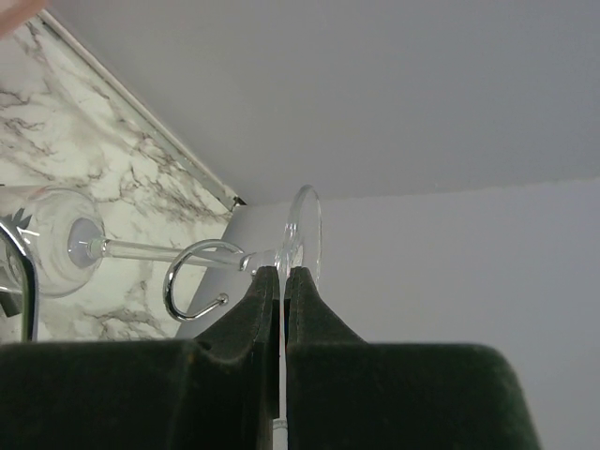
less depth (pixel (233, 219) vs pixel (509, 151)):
Pixel (509, 151)
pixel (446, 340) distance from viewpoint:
37.3 centimetres
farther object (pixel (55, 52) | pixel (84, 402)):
Pixel (55, 52)
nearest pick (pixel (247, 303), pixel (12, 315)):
Pixel (247, 303)
